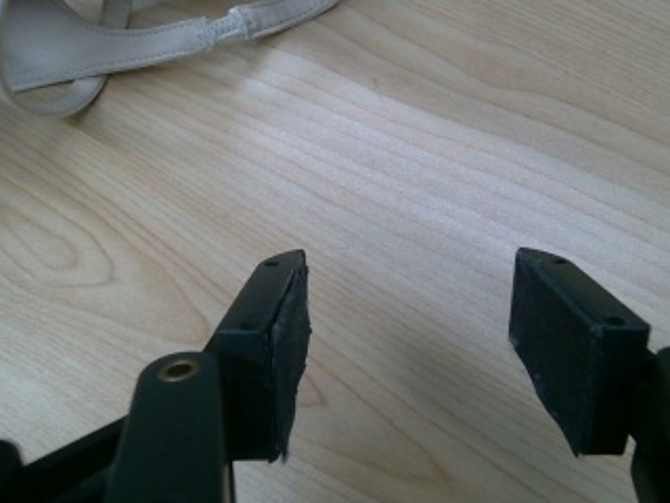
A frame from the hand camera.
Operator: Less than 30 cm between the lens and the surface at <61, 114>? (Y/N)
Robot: Y
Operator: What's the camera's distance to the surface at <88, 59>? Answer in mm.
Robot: 165 mm
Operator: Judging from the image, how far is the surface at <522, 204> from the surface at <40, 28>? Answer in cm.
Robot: 17.7 cm
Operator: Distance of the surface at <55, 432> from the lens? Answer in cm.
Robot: 13.6 cm
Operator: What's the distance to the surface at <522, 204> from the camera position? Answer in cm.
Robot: 14.5 cm
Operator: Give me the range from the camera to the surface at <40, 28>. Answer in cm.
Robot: 16.7 cm
